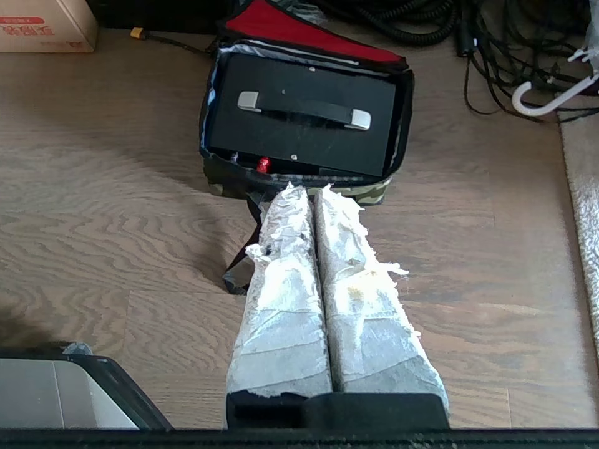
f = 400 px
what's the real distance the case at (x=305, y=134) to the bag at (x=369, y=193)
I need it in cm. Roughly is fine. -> 13 cm
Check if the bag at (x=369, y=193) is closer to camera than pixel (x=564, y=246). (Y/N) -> Y
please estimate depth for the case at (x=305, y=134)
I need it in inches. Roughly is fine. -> 24 in
